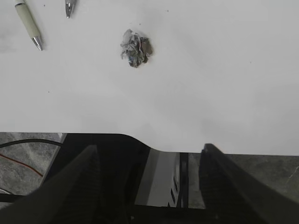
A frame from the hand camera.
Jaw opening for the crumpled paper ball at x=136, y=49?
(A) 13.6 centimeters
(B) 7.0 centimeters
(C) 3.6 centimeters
(C) 3.6 centimeters
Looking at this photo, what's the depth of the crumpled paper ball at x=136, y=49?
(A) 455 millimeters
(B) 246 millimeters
(B) 246 millimeters
